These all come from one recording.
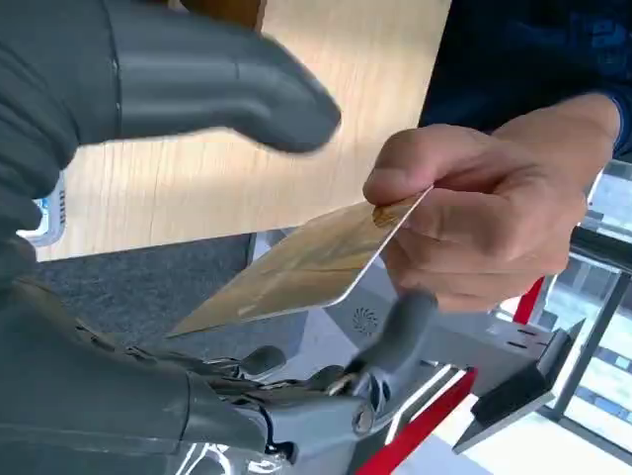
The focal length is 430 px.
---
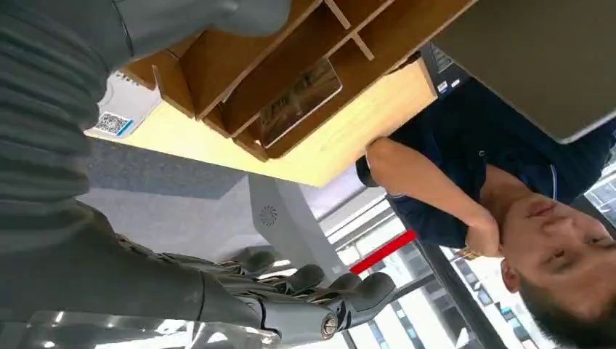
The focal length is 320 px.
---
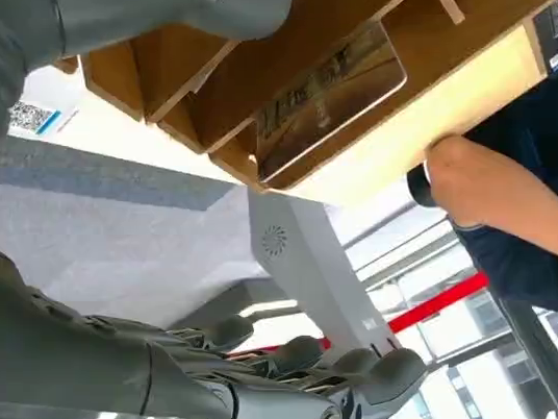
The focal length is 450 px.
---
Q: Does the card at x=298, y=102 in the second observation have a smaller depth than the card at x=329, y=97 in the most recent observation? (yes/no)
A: No
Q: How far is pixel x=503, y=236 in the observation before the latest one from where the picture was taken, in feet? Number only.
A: 1.8
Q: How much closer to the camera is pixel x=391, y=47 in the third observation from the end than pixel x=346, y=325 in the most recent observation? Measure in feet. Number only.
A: 2.3
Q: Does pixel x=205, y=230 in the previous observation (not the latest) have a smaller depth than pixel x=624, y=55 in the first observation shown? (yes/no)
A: No
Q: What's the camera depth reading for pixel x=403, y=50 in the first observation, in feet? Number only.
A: 1.7
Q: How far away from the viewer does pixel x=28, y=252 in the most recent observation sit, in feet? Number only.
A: 6.9
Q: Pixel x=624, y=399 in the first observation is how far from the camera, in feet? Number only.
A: 9.3
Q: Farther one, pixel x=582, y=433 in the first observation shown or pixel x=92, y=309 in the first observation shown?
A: pixel x=582, y=433 in the first observation shown
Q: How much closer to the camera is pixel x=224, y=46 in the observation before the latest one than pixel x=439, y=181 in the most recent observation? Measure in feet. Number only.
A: 1.2
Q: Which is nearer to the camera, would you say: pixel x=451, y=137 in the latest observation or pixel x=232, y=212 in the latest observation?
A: pixel x=451, y=137 in the latest observation
